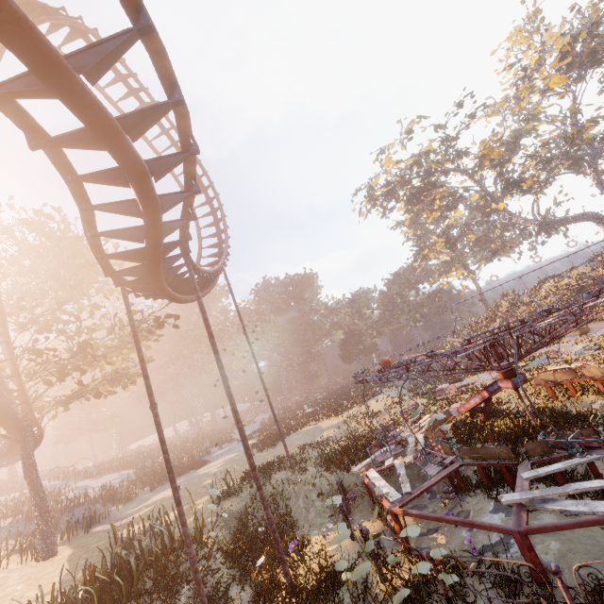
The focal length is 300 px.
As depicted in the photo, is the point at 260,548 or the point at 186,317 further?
the point at 186,317

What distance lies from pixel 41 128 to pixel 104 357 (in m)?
16.8

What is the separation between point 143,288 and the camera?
9.80m

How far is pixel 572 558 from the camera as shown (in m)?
5.51

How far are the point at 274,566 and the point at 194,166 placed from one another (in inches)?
447

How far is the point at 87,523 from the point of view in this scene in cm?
1756

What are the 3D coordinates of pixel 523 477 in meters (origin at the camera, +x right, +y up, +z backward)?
(5.05, -4.00, -6.89)

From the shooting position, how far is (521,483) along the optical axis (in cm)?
677

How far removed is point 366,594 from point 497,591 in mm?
2811

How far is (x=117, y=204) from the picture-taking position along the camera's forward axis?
5.84 m

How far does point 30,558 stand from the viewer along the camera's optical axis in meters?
15.5

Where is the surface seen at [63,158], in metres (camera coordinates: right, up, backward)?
(-3.91, 2.36, -4.95)

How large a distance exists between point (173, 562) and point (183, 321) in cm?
6042

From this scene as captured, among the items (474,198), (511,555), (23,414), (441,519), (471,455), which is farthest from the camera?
(474,198)

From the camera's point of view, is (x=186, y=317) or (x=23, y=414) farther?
(x=186, y=317)

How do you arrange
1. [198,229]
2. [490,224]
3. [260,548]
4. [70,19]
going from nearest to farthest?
1. [260,548]
2. [70,19]
3. [198,229]
4. [490,224]

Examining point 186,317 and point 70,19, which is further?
point 186,317

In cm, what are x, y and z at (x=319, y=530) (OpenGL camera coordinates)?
(62, -817, -1078)

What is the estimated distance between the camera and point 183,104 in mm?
4664

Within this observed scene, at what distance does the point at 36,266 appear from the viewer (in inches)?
683

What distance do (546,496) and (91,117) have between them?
376 inches

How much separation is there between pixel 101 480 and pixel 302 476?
3096cm

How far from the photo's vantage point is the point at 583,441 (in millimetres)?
5660
